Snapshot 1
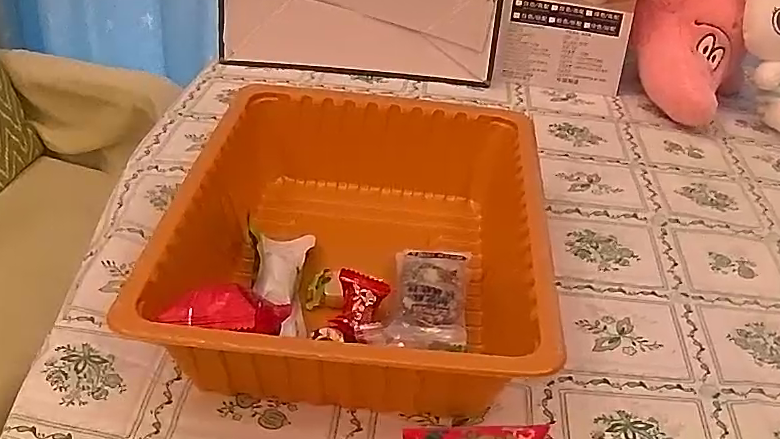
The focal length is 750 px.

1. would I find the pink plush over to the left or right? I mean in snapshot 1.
right
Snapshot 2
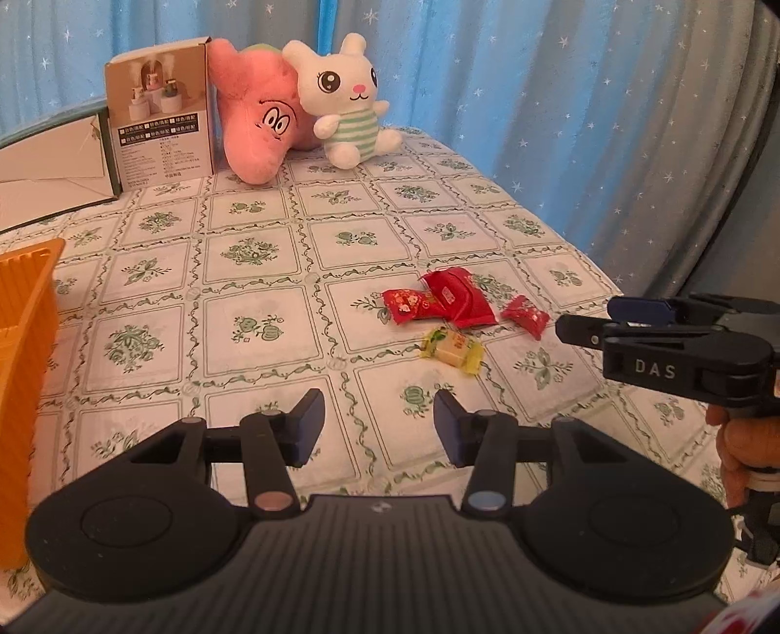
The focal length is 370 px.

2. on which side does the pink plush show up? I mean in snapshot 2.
left
